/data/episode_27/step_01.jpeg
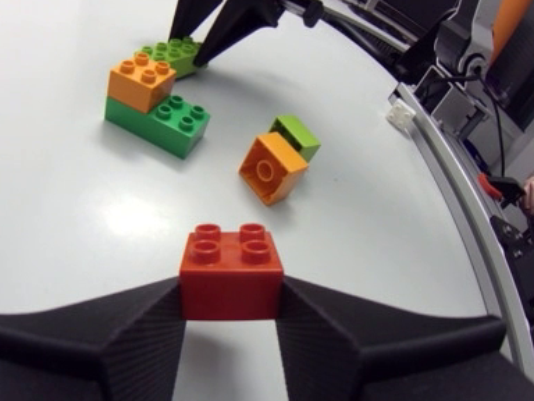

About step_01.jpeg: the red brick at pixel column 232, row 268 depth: 98 mm
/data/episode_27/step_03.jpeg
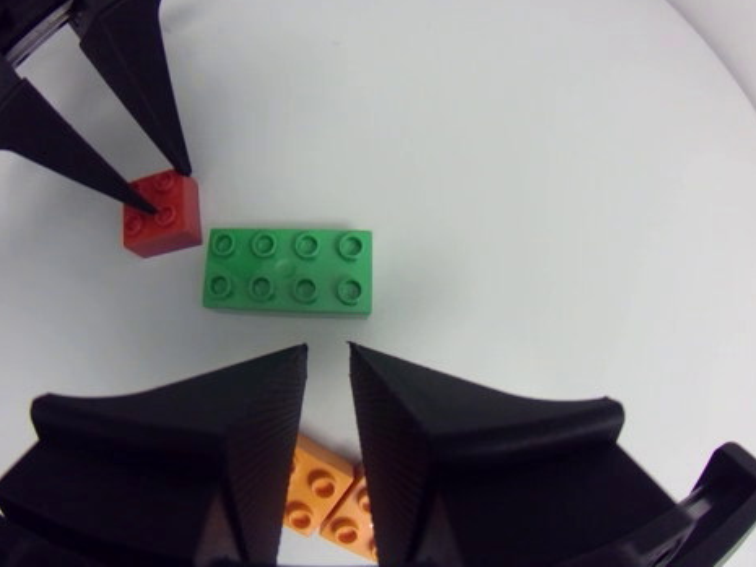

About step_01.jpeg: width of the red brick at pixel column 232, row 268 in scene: 32 mm
